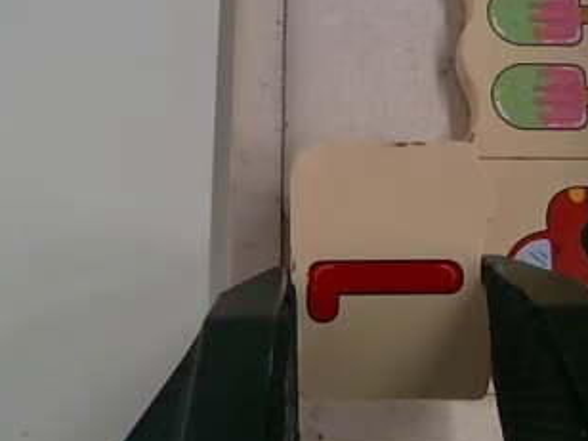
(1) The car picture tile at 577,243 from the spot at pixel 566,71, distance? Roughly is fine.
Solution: 3 centimeters
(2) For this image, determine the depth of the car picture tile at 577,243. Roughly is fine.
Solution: 11 centimeters
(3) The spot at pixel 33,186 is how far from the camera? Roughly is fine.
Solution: 12 centimeters
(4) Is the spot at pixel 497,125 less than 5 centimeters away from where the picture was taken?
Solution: no
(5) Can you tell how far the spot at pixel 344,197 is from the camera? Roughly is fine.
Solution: 10 centimeters
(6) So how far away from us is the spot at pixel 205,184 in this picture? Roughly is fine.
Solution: 12 centimeters
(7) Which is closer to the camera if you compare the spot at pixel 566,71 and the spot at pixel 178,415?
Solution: the spot at pixel 178,415
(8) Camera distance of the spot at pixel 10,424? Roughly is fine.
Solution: 12 centimeters
